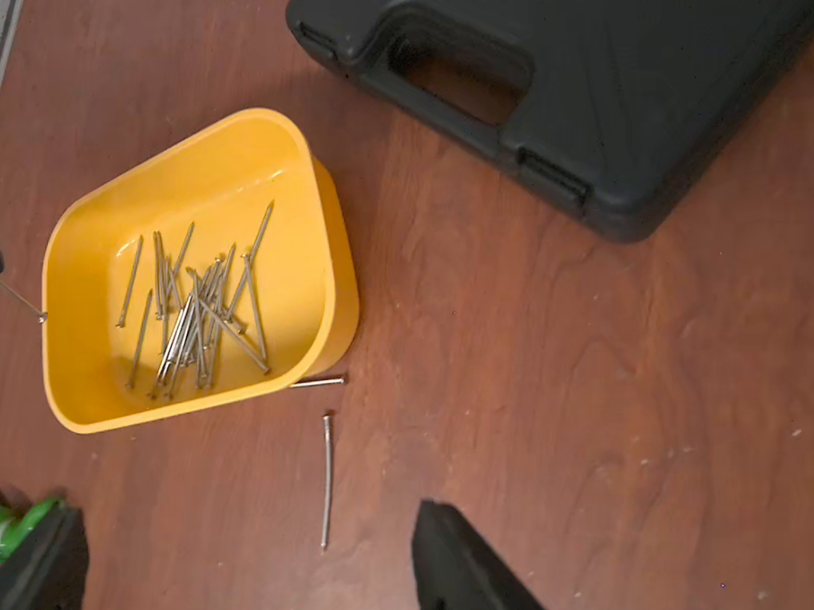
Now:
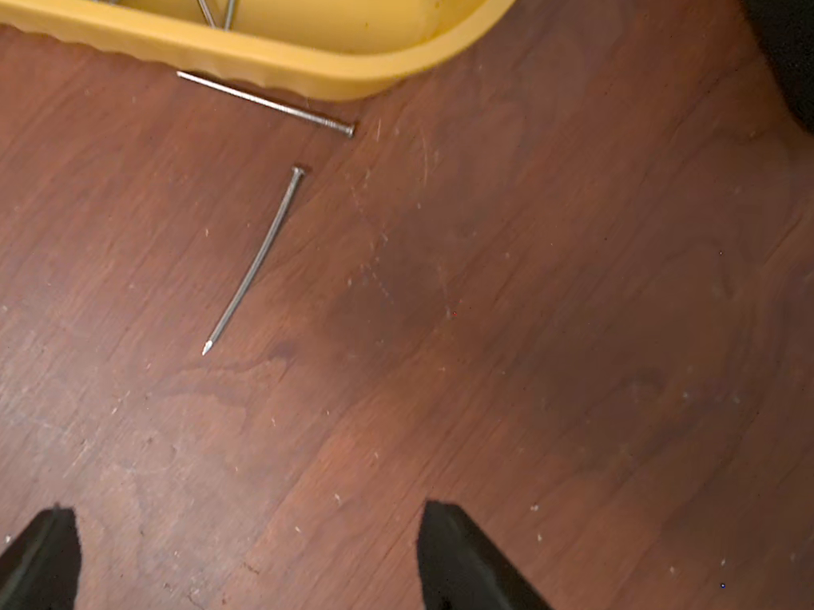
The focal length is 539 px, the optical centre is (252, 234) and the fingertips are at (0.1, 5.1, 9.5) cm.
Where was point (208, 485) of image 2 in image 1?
out of view
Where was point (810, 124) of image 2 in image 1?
[606, 237]
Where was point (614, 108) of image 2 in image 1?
[486, 286]
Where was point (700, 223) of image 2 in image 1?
[582, 331]
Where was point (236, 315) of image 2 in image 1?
[331, 521]
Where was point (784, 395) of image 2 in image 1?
[727, 428]
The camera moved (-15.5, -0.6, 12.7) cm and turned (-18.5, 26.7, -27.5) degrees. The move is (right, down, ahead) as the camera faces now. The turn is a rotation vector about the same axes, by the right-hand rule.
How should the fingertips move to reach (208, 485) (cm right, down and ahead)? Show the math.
In image 1: out of view, so can't triangulate
Estimated depth ≈ 20.5 cm
Right of the camera ≈ -1.7 cm
Down from the camera ≈ 8.9 cm
Offset = (right, down, depth) − fingertips = (-1.7, 8.9, 20.5) − (0.1, 5.1, 9.5) = (-1.8, 3.8, 11.0) cm
Would closing now pinch that exact spot? no
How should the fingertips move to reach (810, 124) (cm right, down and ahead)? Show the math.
In image 1: (606, 237)
Lens distortion: small
Without the rotation = (606, 237) rotated by (18.5, -26.7, 27.5) degrees = (327, 162)
Parallax in x = 327 − 810 = -483 px
Pixels from centre = 327 − 252 = 75 px
Depth = (focal length × move right − pixels from centre × move ahead) / parallax = (539 × (-15.5) − 75 × 12.7) / (-483) = (-8354.5 − 952.5) / (-483) = -9307 / (-483) = 19.3 cm
Right of the camera ≈ 20.1 cm
Down from the camera ≈ -3.7 cm
Offset = (right, down, depth) − fingertips = (20.1, -3.7, 19.3) − (0.1, 5.1, 9.5) = (20.0, -8.8, 9.8) cm
Would closing now pinch that exact spot? no
